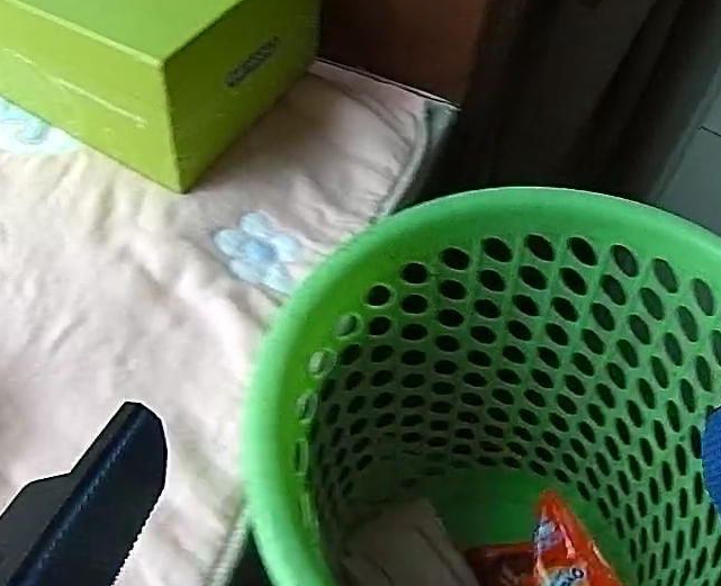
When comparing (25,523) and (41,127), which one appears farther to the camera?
(41,127)

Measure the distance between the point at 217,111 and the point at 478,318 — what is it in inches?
6.98

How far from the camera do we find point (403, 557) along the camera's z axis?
0.38m

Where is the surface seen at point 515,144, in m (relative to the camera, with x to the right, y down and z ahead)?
(0.188, -0.179, 0.813)

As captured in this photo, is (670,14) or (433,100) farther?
(670,14)

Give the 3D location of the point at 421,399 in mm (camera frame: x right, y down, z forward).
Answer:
(35, 63, 403)

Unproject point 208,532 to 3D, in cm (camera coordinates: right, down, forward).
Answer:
(-5.8, 9.0, 24.5)

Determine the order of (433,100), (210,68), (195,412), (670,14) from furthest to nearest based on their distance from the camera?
(670,14) > (433,100) > (210,68) > (195,412)

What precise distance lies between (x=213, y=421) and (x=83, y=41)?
7.28 inches

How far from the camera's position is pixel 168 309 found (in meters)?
0.31

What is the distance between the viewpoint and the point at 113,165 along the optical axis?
358 millimetres

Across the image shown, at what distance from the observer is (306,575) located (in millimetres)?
205

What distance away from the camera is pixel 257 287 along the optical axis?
319 millimetres

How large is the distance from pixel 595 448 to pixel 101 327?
12.28 inches

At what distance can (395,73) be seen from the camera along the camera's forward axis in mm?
434

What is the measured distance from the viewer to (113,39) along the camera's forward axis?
0.29 metres

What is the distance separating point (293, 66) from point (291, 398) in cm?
22.2

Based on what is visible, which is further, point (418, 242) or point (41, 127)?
point (41, 127)

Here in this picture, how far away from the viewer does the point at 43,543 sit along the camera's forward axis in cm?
8.0

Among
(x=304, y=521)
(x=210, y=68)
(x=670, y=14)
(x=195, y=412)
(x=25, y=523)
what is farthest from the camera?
(x=670, y=14)

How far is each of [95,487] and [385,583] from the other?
1.034 ft

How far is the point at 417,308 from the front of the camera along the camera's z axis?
0.35 metres

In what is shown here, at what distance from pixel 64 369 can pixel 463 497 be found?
0.29 meters
